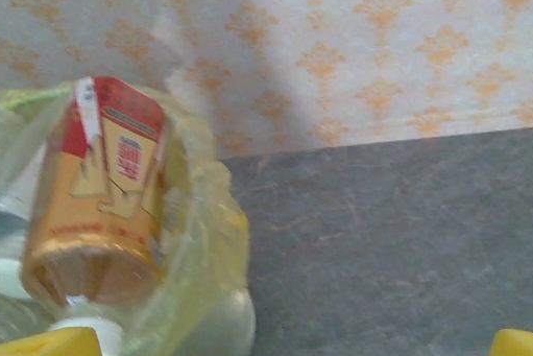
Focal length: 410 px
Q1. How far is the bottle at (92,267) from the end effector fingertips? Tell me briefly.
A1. That's about 0.136 m.

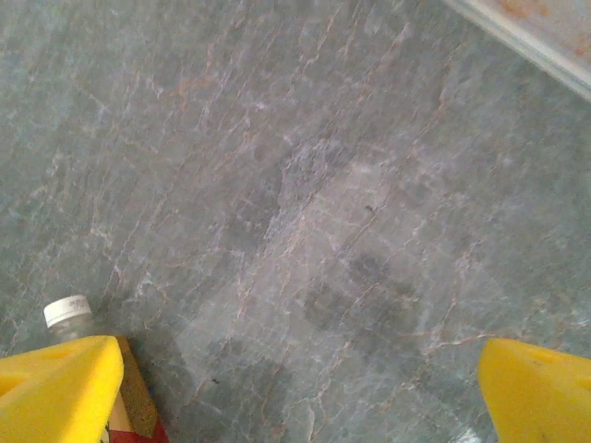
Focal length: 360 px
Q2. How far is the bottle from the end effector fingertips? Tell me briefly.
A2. That's about 0.228 m.

